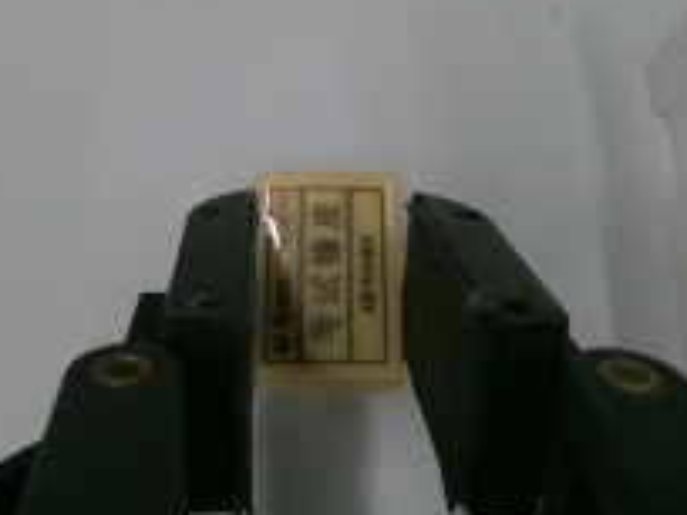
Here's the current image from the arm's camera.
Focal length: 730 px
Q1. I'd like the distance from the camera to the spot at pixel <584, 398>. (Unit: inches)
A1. 2.7

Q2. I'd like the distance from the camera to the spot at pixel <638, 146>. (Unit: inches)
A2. 5.5

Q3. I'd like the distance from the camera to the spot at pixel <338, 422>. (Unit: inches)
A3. 4.9

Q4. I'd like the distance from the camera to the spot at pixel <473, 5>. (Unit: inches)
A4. 5.8

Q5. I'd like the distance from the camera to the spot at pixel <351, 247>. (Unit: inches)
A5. 3.9

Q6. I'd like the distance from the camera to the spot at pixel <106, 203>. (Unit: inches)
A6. 5.3

